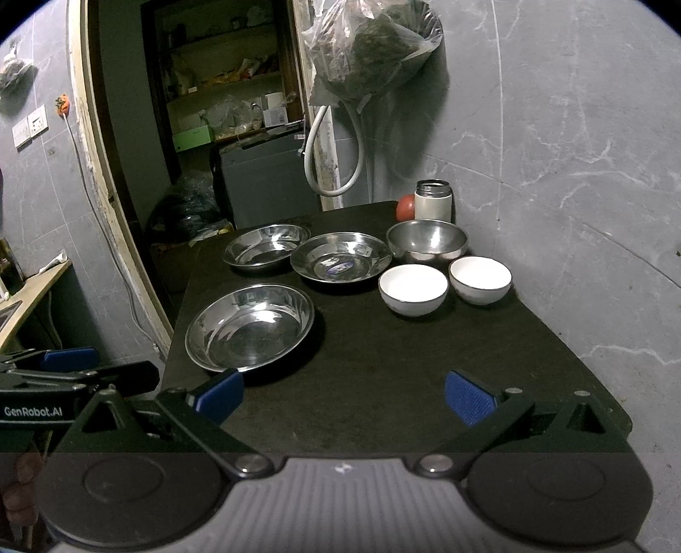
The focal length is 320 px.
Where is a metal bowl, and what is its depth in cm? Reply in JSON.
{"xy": [254, 325], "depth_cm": 39.3}
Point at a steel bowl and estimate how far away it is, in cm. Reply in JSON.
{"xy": [261, 248], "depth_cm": 58.5}
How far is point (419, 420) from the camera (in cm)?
26.3
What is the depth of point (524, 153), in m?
0.307
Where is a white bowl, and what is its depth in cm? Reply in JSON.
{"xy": [412, 290], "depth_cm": 39.7}
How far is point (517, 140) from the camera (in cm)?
30.9
